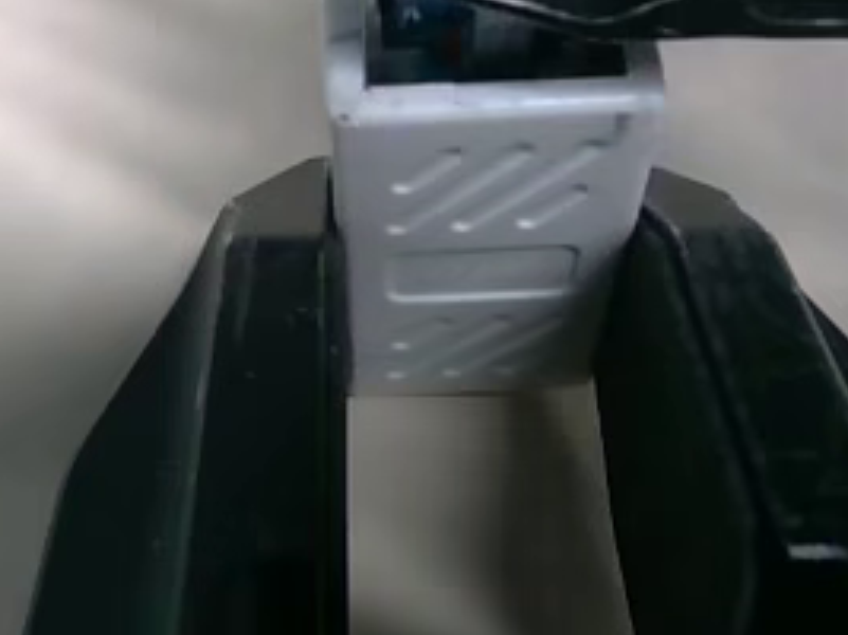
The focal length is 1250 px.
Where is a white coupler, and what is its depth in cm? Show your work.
Pixel: (487, 274)
Endpoints: (335, 184), (643, 184)
Size in pixels = 643 - 335 = 308 px
Physical size ~ 2.0 cm
Depth = focal length * physical size / size in pixels = 1250 * 2.0 / 308 = 8.1 cm
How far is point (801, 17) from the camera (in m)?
0.069
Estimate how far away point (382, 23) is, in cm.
7.9
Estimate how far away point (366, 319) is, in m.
0.088
